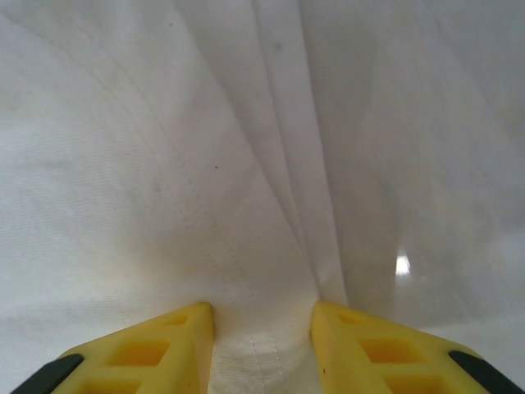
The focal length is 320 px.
**How far sideways, vertically and forward or back is the stitched hem located at x=262, y=353 from the tool tip?**
Travel 0.0 inches left, 0.4 inches down and 0.2 inches back.

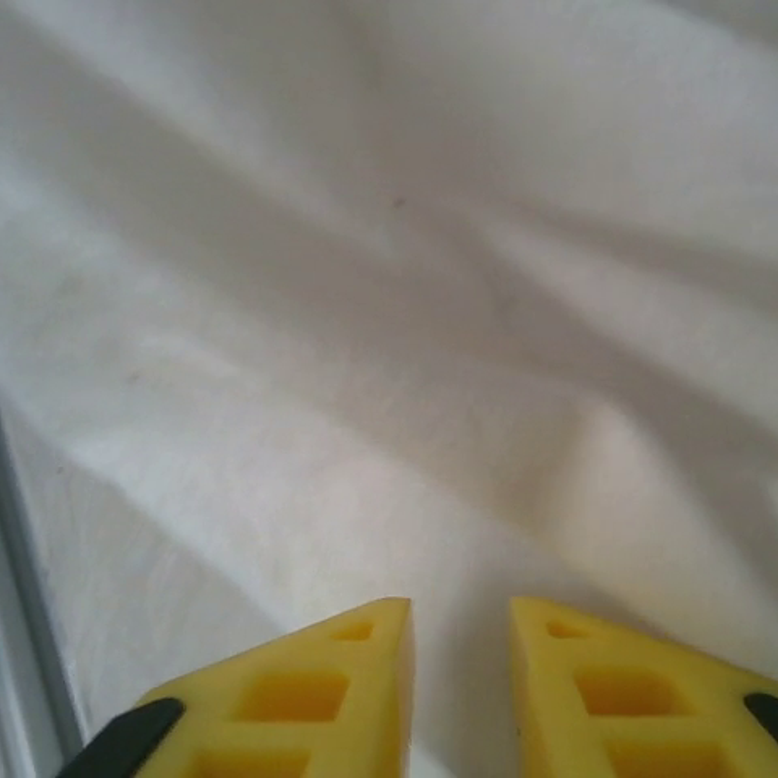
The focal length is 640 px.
**How far sideways, vertically and forward or back is the wrinkled t-shirt located at x=474, y=292 from the tool tip?**
Travel 0.2 inches right, 1.1 inches up and 3.0 inches forward.

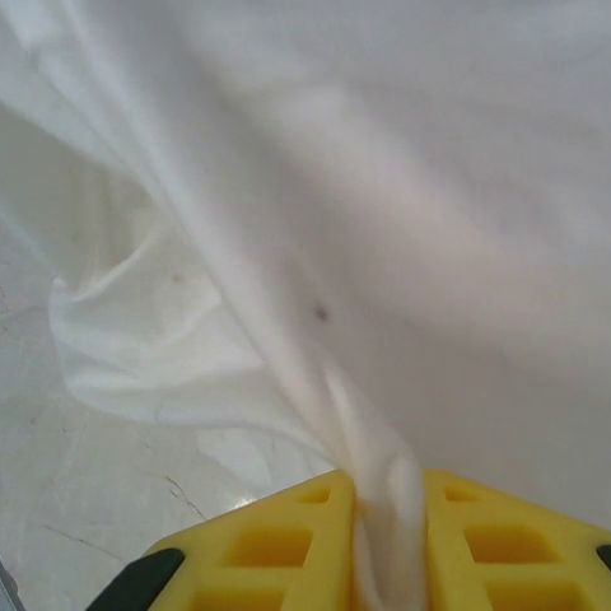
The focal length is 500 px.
**How far sideways, vertically and forward or back is the t-shirt located at x=512, y=204 from the tool tip?**
Travel 1.7 inches right, 1.1 inches up and 4.0 inches forward.

